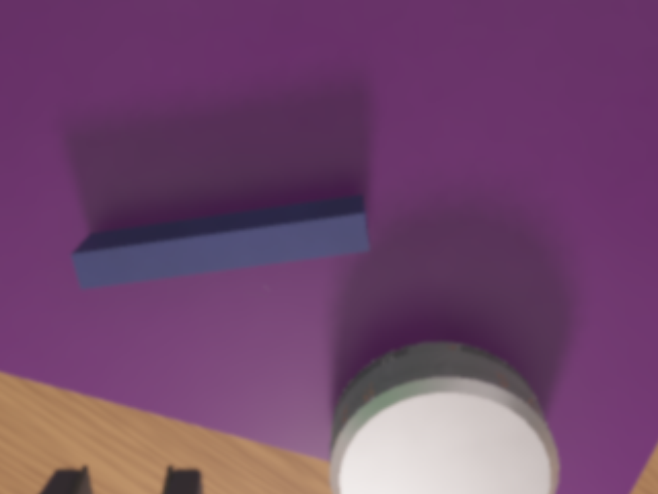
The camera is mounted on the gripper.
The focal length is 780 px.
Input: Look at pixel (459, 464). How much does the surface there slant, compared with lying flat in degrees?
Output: about 0 deg
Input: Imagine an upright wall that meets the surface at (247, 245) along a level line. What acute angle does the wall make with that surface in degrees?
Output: about 90 deg
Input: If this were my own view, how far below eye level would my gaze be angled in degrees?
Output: about 69 deg
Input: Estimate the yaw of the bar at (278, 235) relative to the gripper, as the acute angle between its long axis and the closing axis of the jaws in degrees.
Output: about 9 deg
